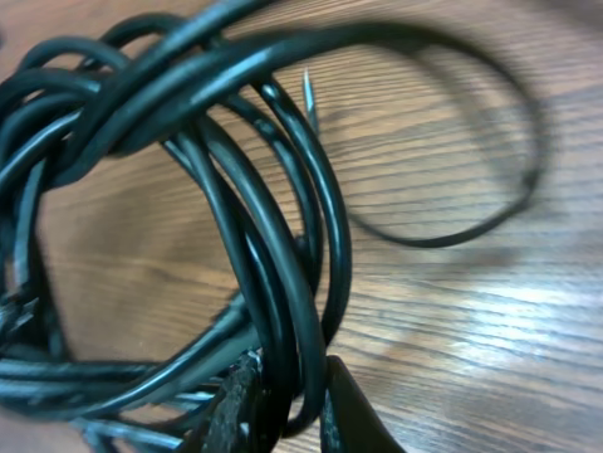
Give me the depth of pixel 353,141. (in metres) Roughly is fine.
Depth: 0.28 m.
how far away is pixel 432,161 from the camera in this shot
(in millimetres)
253 mm or so.
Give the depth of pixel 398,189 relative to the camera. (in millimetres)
257 mm.
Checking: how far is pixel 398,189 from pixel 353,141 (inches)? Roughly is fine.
2 in
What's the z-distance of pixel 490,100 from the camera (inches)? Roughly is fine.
10 in from the camera.
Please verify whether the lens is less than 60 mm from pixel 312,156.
nope
